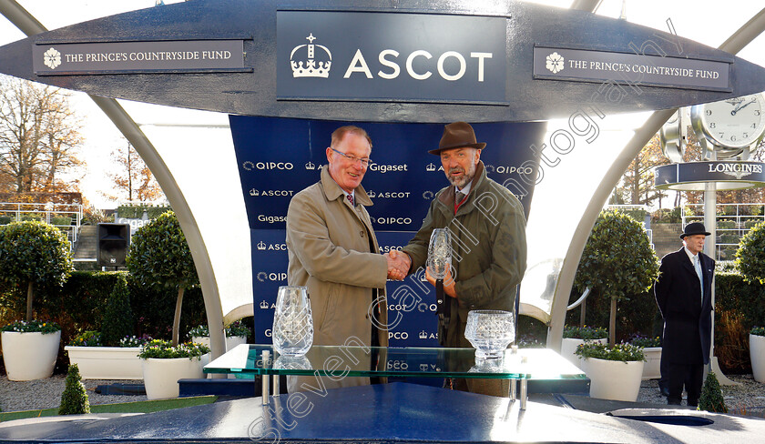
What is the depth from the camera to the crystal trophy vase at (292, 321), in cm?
208.4
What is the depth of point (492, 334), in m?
2.09
